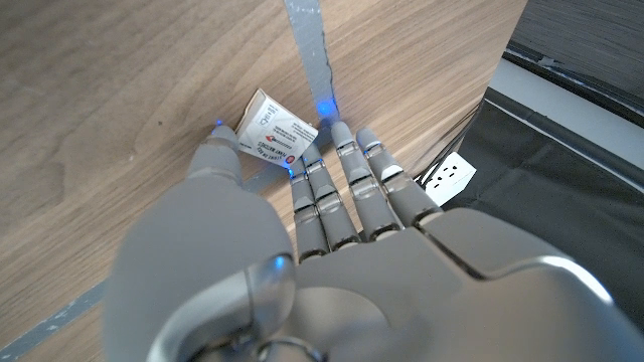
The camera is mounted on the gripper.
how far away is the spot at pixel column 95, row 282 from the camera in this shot 13.1 centimeters
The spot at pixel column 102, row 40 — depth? 7.2 centimeters
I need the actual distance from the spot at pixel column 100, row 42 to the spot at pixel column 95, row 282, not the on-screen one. 12.7 centimeters
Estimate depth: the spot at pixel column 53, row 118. 7.8 centimeters
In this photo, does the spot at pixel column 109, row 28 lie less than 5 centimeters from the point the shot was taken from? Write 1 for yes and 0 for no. 0
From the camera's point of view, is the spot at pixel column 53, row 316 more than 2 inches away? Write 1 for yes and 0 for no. 1
